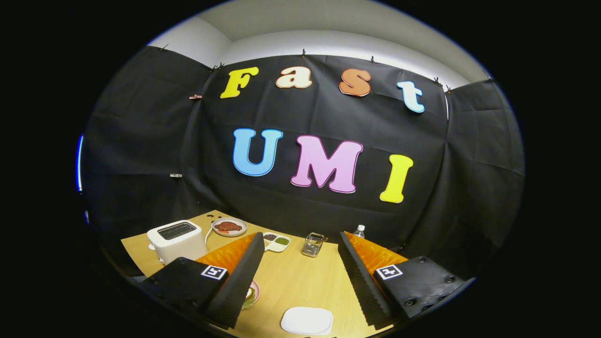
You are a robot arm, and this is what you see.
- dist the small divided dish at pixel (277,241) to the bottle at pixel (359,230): 39.9 cm
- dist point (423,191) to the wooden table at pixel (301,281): 82.4 cm
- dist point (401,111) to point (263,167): 87.3 cm
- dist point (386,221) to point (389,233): 10.6 cm
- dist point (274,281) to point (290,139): 76.3 cm
